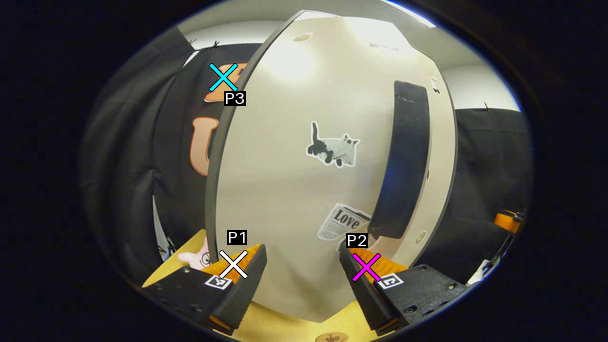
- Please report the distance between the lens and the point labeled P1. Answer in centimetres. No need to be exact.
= 9
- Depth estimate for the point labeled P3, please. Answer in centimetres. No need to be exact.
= 57
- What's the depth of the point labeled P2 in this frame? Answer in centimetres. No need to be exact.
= 9
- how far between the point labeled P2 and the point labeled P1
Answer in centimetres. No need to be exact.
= 11
